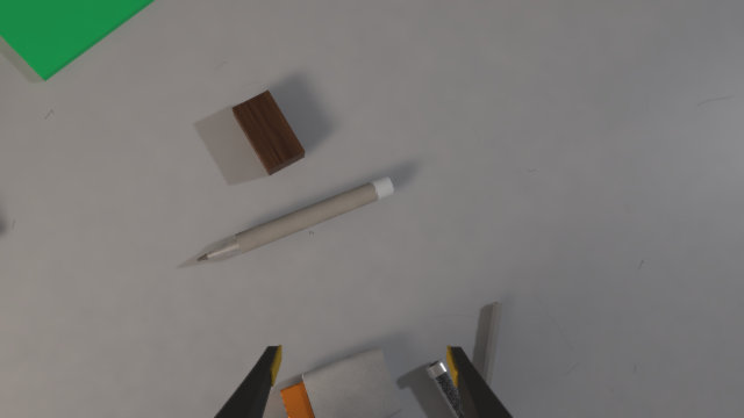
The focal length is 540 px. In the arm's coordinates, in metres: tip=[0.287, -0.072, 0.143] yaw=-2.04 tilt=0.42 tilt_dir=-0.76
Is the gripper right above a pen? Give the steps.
Pen: pixel (302, 218)
Spot straight below the gripper: (337, 339)
Error right in the image ≈ -0.018 m
Error up in the image ≈ 0.053 m
Image right, in the arm's axes = (cos(yaw), sin(yaw)) = (cos(-2.04), sin(-2.04)) = (-0.452, -0.892)
Image up, in the arm's axes = (-sin(yaw), cos(yaw)) = (0.892, -0.452)
Move = error right * image right + error up * image up = -0.018 * (-0.452, -0.892) + 0.053 * (0.892, -0.452) = (0.055, -0.008) m
New position = tip + move = (0.287, -0.072) + (0.055, -0.008) = (0.342, -0.080) m
Distance to move = sqrt(0.055^2 + (-0.008)^2) = 0.056 m
Lined up (within 0.02 m)? 0.056 >= 0.02, so no
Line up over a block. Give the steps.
Block: pixel (269, 132)
Spot straight below the gripper: (337, 339)
Error right in the image ≈ -0.034 m
Error up in the image ≈ 0.091 m
Image right, in the arm's axes = (cos(yaw), sin(yaw)) = (cos(-2.04), sin(-2.04)) = (-0.452, -0.892)
Image up, in the arm's axes = (-sin(yaw), cos(yaw)) = (0.892, -0.452)
Move = error right * image right + error up * image up = -0.034 * (-0.452, -0.892) + 0.091 * (0.892, -0.452) = (0.097, -0.011) m
New position = tip + move = (0.287, -0.072) + (0.097, -0.011) = (0.384, -0.083) m
Distance to move = sqrt(0.097^2 + (-0.011)^2) = 0.098 m
Lined up before the move (within 0.02 m)? 0.098 >= 0.02, so no
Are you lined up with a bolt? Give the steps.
Bolt: pixel (445, 384)
Spot straight below the gripper: (337, 339)
Error right in the image ≈ 0.047 m
Error up in the image ≈ -0.019 m
Image right, in the arm's axes = (cos(yaw), sin(yaw)) = (cos(-2.04), sin(-2.04)) = (-0.452, -0.892)
Image up, in the arm's axes = (-sin(yaw), cos(yaw)) = (0.892, -0.452)
Move = error right * image right + error up * image up = 0.047 * (-0.452, -0.892) + (-0.019) * (0.892, -0.452) = (-0.038, -0.033) m
New position = tip + move = (0.287, -0.072) + (-0.038, -0.033) = (0.249, -0.105) m
Distance to move = sqrt((-0.038)^2 + (-0.033)^2) = 0.050 m
Lined up (within 0.02 m)? 0.050 >= 0.02, so no
